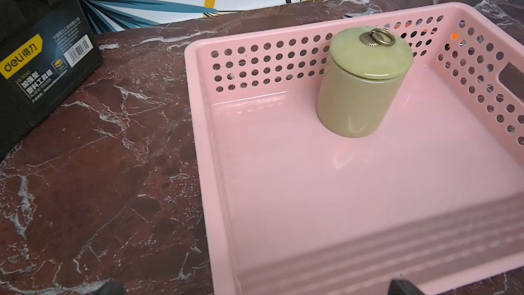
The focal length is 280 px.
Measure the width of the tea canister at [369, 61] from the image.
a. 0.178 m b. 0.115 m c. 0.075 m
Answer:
c
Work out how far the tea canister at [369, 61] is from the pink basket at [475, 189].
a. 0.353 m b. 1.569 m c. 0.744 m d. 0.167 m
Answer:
d
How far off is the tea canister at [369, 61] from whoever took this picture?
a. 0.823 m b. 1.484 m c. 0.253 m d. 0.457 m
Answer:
c
